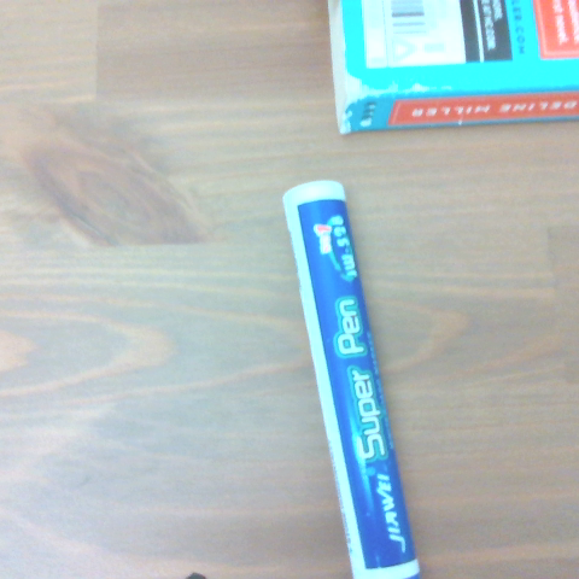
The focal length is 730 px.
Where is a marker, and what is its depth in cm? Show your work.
Location: (350, 389)
Edge pixels: (317, 389), (379, 377)
Span in the image = sqrt((379 - 317)^2 + (389 - 377)^2) = 63 px
True span ≈ 1.7 cm
Depth = focal length * true span / span in the image = 730 * 1.7 / 63 = 19.7 cm
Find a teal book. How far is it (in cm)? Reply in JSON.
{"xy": [480, 62], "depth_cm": 19.3}
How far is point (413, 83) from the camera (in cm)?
19.2
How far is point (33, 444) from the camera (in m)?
0.198
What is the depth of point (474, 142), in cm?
21.7
